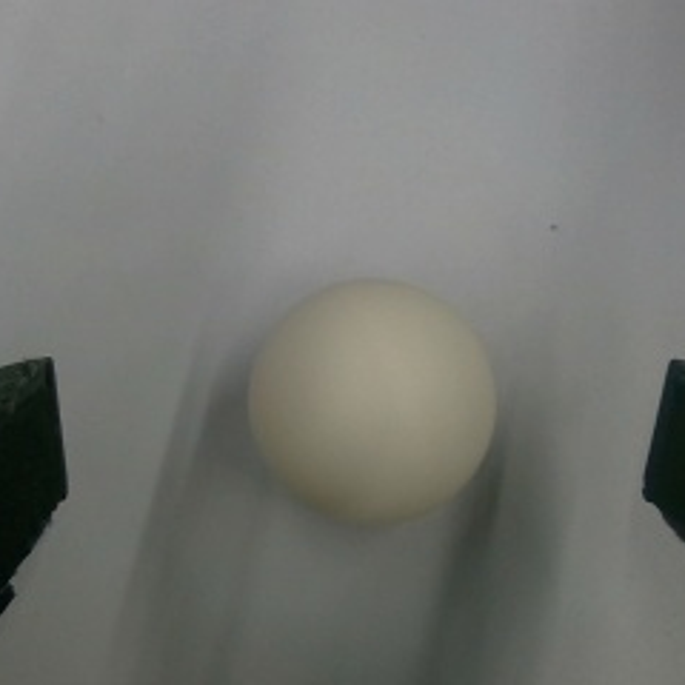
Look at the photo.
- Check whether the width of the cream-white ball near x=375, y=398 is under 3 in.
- Yep.
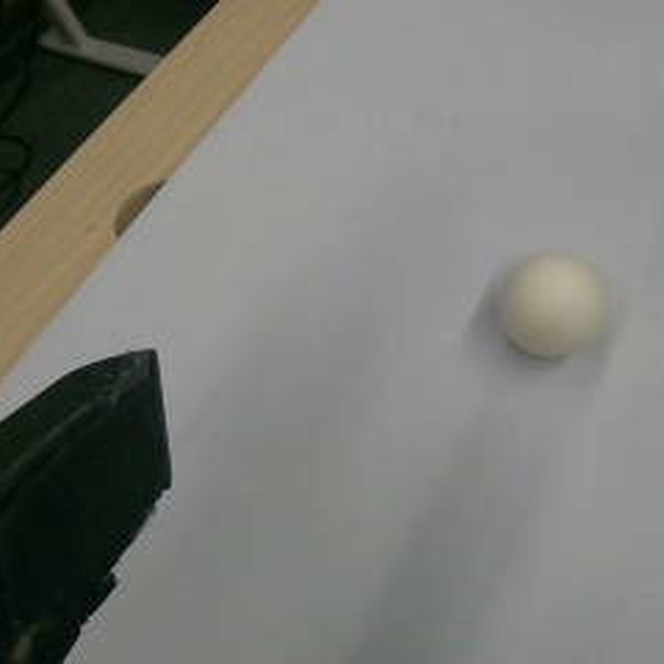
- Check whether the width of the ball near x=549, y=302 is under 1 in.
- Nope.
